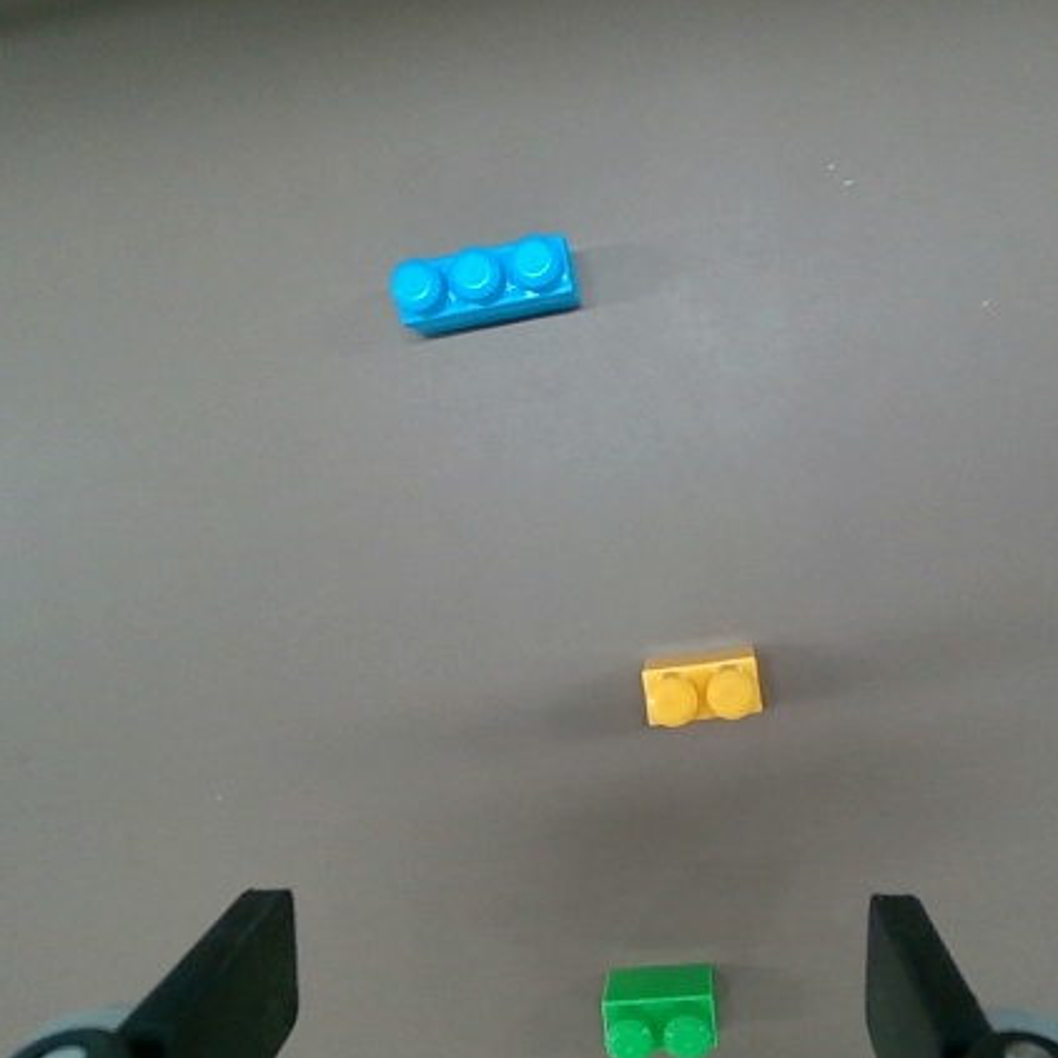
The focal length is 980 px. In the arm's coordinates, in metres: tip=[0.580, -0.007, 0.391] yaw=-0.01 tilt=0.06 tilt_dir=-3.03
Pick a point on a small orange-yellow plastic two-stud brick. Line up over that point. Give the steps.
Small orange-yellow plastic two-stud brick: pixel (693, 688)
Going straight down, the gripper lands at: (668, 592)
Error right in the picture ≈ 0.013 m
Error up in the picture ≈ -0.045 m
Picture right, in the arm's axes = (cos(yaw), sin(yaw)) = (cos(-0.01), sin(-0.01)) = (1.000, -0.010)
Picture up, in the arm's axes = (-sin(yaw), cos(yaw)) = (0.010, 1.000)
Move = error right · picture right + error up · picture up = 0.013 · (1.000, -0.010) + (-0.045) · (0.010, 1.000) = (0.013, -0.045) m
New position = tip + move = (0.580, -0.007) + (0.013, -0.045) = (0.593, -0.052) m
Length of the move = √(0.013² + (-0.045)²) = 0.047 m
Lined up before the move (within 0.02 m)? 0.047 ≥ 0.02, so no
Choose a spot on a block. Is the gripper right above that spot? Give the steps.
Block: pixel (480, 287)
Going straight down, the gripper lands at: (668, 592)
Error right in the picture ≈ -0.095 m
Error up in the picture ≈ 0.168 m
Picture right, in the arm's axes = (cos(yaw), sin(yaw)) = (cos(-0.01), sin(-0.01)) = (1.000, -0.010)
Picture up, in the arm's axes = (-sin(yaw), cos(yaw)) = (0.010, 1.000)
Move = error right · picture right + error up · picture up = -0.095 · (1.000, -0.010) + 0.168 · (0.010, 1.000) = (-0.093, 0.169) m
New position = tip + move = (0.580, -0.007) + (-0.093, 0.169) = (0.487, 0.162) m
Length of the move = √((-0.093)² + 0.169²) = 0.193 m
Lined up (within 0.02 m)? 0.193 ≥ 0.02, so no
